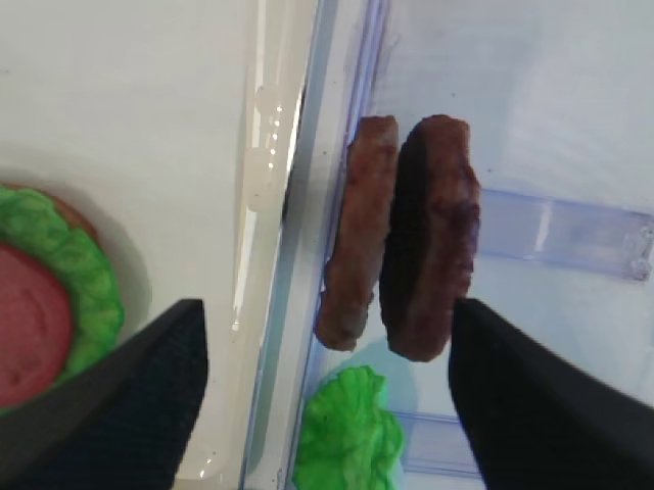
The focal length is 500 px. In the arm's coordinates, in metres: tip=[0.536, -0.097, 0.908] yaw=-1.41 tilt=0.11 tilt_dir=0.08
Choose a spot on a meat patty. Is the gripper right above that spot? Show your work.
Meat patty: at (353, 267)
Spot straight below the gripper: (326, 283)
Offset right in the picture ≈ 0.008 m
Offset up in the picture ≈ 0.007 m
Picture right, in the arm's axes = (cos(yaw), sin(yaw)) = (cos(-1.41), sin(-1.41)) = (0.160, -0.987)
Picture up, in the arm's axes = (-sin(yaw), cos(yaw)) = (0.987, 0.160)
Move = offset right · picture right + offset up · picture up = 0.008 · (0.160, -0.987) + 0.007 · (0.987, 0.160) = (0.008, -0.007) m
New position = tip + move = (0.536, -0.097) + (0.008, -0.007) = (0.544, -0.104) m
Length of the move = √(0.008² + (-0.007)²) = 0.011 m
Lined up (within 0.02 m)? 0.011 < 0.02, so yes
